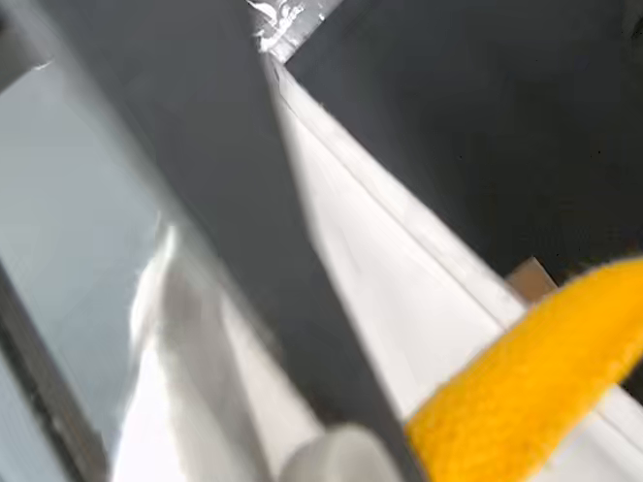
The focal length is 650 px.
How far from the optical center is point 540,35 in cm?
34.5

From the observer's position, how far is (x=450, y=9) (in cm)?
35.6

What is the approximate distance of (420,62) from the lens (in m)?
0.368

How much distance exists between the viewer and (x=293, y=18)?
15.66 inches

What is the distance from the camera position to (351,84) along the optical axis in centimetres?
38.7

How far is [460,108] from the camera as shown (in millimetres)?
367
